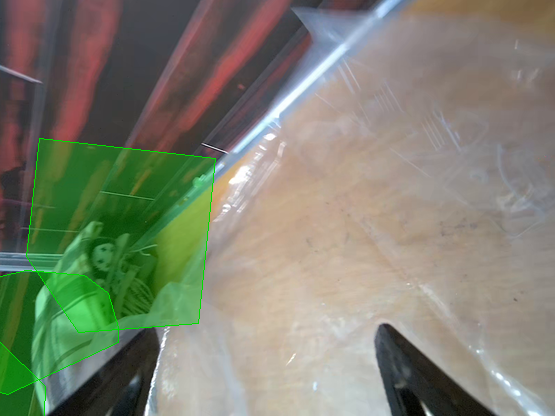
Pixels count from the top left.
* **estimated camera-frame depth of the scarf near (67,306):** 41 centimetres
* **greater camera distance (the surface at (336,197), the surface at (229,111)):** the surface at (229,111)
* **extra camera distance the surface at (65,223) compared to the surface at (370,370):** 32 centimetres
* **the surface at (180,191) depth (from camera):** 53 centimetres
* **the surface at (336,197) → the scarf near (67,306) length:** 52 centimetres
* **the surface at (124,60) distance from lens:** 26 centimetres
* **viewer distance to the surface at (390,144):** 23 centimetres
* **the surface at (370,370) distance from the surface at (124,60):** 40 centimetres
